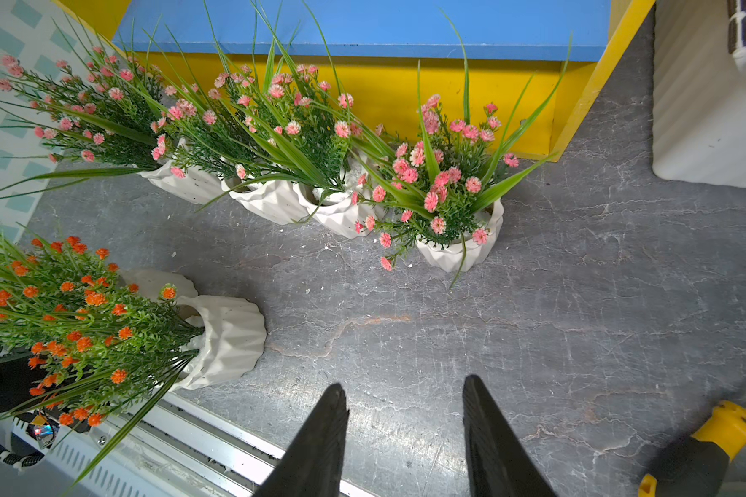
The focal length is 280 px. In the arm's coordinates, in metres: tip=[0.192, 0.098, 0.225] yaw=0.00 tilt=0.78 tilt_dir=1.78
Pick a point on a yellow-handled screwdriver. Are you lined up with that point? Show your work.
Yellow-handled screwdriver: at (709, 441)
Spot straight below the gripper: (440, 359)
Gap right in the picture ≈ 0.212 m
Gap up in the picture ≈ -0.052 m
Picture right, in the arm's axes = (cos(yaw), sin(yaw)) = (cos(0.00), sin(0.00)) = (1.000, 0.000)
Picture up, in the arm's axes = (-sin(yaw), cos(yaw)) = (0.000, 1.000)
Move = gap right · picture right + gap up · picture up = 0.212 · (1.000, 0.000) + (-0.052) · (0.000, 1.000) = (0.212, -0.052) m
Target = tip + move = (0.192, 0.098) + (0.212, -0.052) = (0.404, 0.046) m
Distance to move = √(0.212² + (-0.052)²) = 0.218 m
Lined up (within 0.02 m)? 0.218 ≥ 0.02, so no
